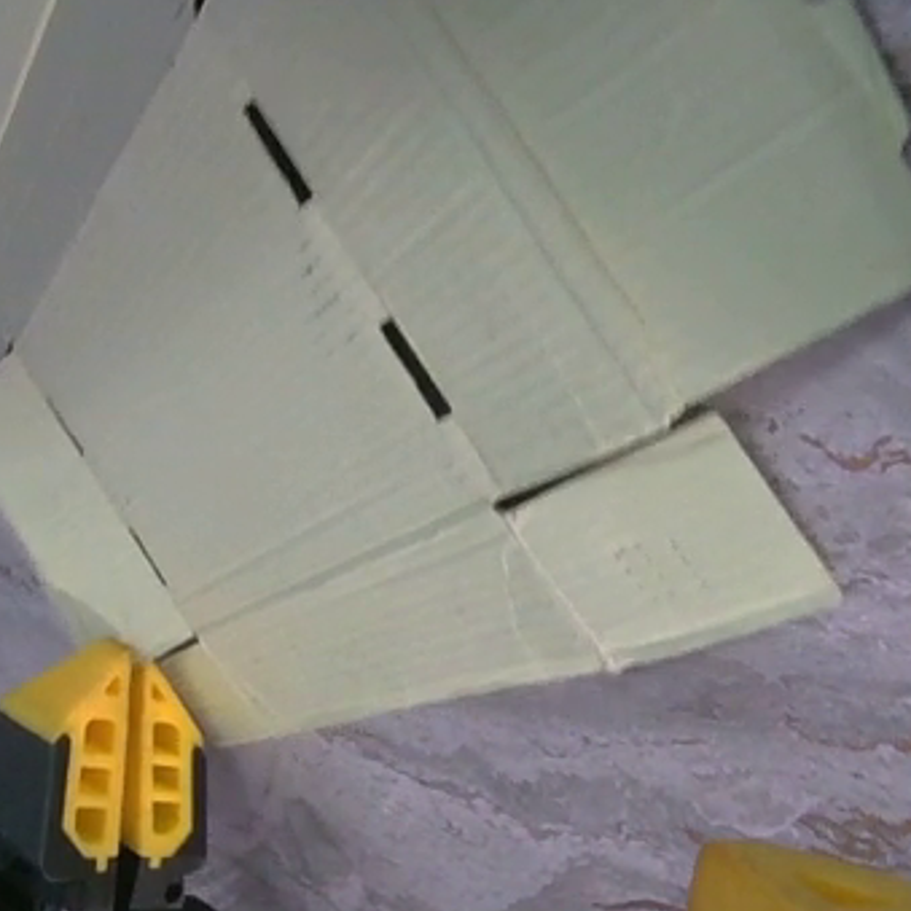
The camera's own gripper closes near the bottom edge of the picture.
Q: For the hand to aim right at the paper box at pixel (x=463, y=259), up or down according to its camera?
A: up
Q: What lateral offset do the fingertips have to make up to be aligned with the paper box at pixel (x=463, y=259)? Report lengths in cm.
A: right 2.4
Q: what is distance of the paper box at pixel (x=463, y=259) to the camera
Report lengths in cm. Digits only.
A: 16.3
